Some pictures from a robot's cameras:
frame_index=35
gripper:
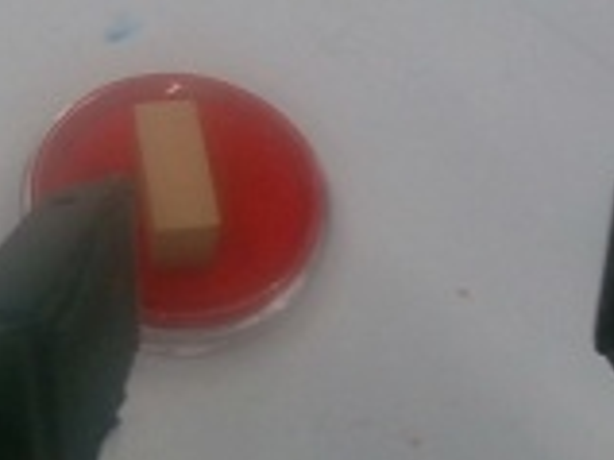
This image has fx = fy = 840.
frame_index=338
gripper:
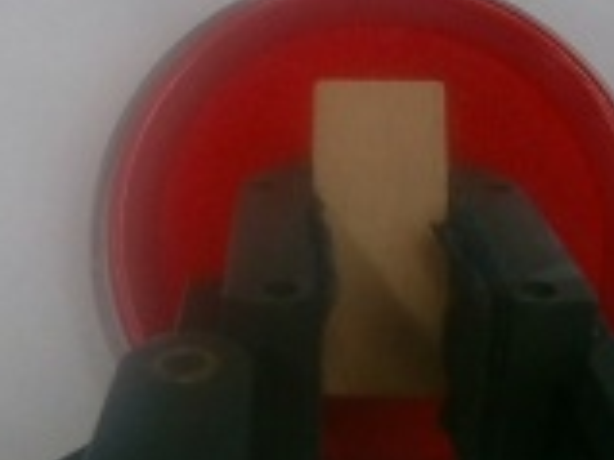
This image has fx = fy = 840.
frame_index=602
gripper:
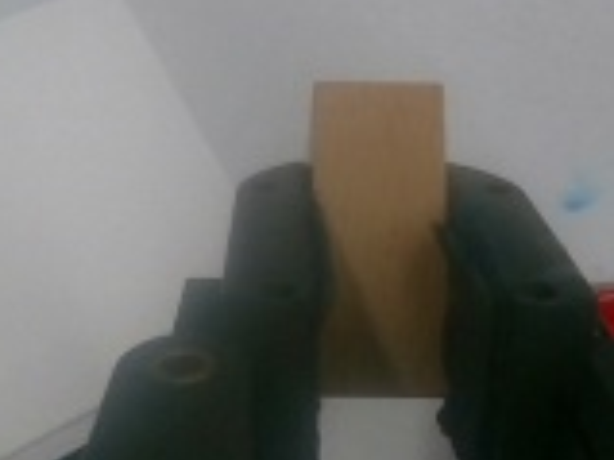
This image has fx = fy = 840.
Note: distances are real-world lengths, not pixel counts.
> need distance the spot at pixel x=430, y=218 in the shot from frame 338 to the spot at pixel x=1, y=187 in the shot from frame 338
It's about 7 centimetres.
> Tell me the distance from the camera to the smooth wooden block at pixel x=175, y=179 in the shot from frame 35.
The depth is 19 centimetres.
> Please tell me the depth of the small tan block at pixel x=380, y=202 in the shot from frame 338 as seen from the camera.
About 9 centimetres from the camera.
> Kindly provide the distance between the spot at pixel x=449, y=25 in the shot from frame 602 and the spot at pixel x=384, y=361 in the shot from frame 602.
Looks like 16 centimetres.
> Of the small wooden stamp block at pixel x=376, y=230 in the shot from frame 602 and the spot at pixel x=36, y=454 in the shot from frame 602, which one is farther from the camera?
That's the spot at pixel x=36, y=454 in the shot from frame 602.
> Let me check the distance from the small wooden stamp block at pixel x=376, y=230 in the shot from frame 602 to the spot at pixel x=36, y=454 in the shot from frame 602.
Roughly 11 centimetres in a straight line.
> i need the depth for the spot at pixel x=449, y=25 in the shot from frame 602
24 centimetres, roughly.
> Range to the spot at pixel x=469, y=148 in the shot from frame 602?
About 22 centimetres from the camera.
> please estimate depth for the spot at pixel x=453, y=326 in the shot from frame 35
Close to 23 centimetres.
